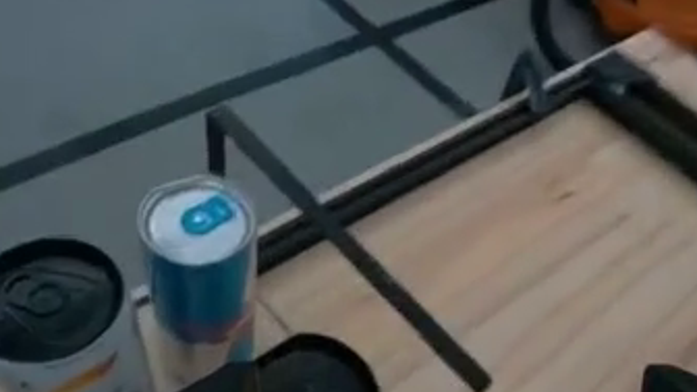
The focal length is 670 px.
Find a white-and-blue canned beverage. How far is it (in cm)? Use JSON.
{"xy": [196, 214], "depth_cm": 30.5}
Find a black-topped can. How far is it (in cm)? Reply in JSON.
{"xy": [48, 308], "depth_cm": 24.3}
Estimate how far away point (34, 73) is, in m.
1.756
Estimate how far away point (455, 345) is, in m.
0.286
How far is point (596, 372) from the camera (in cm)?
51.3
